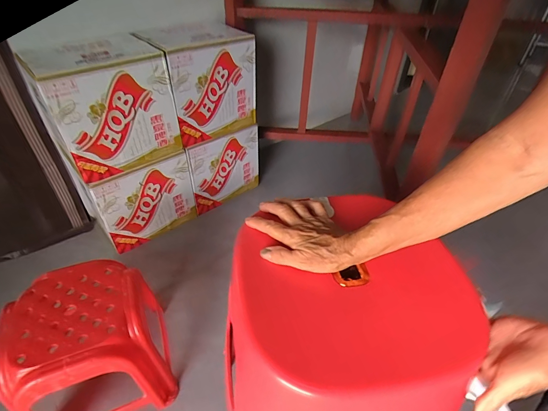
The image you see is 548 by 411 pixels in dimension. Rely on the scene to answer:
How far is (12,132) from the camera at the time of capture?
2.941 ft

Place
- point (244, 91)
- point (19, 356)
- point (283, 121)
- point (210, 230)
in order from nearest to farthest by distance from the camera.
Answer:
point (19, 356), point (244, 91), point (210, 230), point (283, 121)

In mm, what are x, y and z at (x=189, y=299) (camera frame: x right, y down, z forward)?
(-240, 266, 917)

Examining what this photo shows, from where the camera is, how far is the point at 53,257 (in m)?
1.02

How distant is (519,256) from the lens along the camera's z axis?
1.18m

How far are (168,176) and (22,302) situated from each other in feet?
1.65

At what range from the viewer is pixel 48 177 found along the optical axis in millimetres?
1002

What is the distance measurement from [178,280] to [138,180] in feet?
1.46

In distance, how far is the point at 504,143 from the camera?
30.1 centimetres

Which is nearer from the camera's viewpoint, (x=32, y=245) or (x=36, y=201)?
(x=36, y=201)

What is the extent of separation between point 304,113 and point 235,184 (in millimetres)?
403

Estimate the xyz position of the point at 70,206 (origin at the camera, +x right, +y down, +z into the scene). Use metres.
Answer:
(-0.673, 0.003, 1.077)

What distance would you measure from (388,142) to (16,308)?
1.28 meters

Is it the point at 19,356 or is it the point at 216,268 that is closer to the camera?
the point at 19,356

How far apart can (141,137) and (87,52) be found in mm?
230

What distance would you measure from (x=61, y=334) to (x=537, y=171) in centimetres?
76.7

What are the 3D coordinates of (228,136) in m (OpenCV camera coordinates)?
(-0.157, -0.236, 1.110)

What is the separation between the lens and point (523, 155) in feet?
0.97

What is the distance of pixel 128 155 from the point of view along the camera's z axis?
2.993 ft

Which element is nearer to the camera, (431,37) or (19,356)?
(19,356)

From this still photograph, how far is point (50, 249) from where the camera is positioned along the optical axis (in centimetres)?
102.8

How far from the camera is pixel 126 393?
2.478ft

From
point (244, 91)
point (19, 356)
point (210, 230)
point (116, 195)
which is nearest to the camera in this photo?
point (19, 356)
